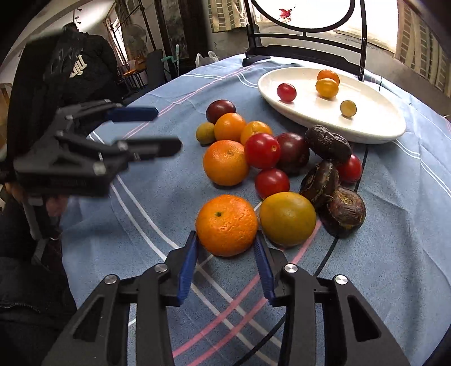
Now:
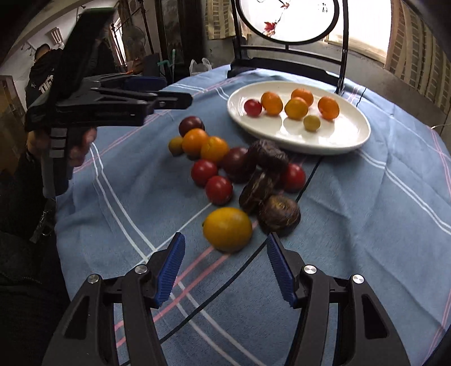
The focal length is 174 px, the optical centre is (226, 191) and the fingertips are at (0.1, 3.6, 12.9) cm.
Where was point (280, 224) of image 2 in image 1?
[354, 222]
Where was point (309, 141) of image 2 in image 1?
[350, 128]
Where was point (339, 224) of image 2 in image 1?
[398, 218]
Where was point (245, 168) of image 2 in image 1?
[299, 158]
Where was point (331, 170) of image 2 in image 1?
[379, 160]
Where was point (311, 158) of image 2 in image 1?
[357, 146]
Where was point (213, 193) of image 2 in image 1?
[268, 188]
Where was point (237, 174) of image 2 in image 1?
[290, 166]
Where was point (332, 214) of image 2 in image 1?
[391, 207]
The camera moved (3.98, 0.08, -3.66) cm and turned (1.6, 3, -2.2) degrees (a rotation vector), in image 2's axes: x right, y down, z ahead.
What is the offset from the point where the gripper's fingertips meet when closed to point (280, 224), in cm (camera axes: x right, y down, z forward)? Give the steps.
Match in image 1: (354, 222)
Lens distortion: too large to triangulate
Depth: about 14.1 cm
Right of the camera: about 4.5 cm
Down from the camera: about 2.8 cm
From the fingertips = (right, down, depth) - fingertips = (4.5, 2.8, 14.1) - (0.1, 3.6, 12.9) = (4.4, -0.8, 1.2) cm
Is that point where the fingertips would close? maybe
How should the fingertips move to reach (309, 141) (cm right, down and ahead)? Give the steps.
Match in image 1: (350, 128)
Lens distortion: too large to triangulate
Depth: about 22.4 cm
Right of the camera: about 11.9 cm
Down from the camera: about -7.3 cm
From the fingertips = (right, down, depth) - fingertips = (11.9, -7.3, 22.4) - (0.1, 3.6, 12.9) = (11.8, -10.9, 9.5) cm
Is that point where the fingertips would close? no
